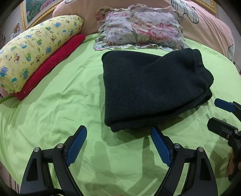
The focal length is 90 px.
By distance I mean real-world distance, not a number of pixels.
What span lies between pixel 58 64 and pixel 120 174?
40.4 cm

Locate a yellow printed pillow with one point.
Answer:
(34, 48)

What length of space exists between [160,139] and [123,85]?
0.08 meters

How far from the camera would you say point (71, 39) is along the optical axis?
13.86 inches

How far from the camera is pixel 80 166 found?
0.10 metres

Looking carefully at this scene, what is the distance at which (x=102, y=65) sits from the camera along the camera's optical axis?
0.825 feet

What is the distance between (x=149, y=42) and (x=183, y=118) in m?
0.33

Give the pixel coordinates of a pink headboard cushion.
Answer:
(208, 24)

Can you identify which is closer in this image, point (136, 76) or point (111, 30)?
point (136, 76)

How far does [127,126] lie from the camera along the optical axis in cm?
10.3

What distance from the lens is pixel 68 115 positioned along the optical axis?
0.16 m

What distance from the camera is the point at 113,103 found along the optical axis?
10.7cm

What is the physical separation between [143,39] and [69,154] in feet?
1.33

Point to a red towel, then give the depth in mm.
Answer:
(57,60), 293 mm

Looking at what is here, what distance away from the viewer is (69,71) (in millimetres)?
248

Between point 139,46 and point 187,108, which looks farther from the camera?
point 139,46

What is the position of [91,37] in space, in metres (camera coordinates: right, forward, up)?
(-0.142, 0.398, 0.340)

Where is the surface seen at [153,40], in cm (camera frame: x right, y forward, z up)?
(14.2, 29.8, 24.5)

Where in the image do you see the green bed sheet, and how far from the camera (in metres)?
(57,105), 0.170 metres

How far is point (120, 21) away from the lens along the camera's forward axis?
28.9cm

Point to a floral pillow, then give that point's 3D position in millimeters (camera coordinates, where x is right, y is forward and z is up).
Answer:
(140,30), at (86, 283, 281)

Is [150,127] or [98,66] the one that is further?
[98,66]

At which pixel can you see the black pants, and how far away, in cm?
(152, 89), 11.7 cm
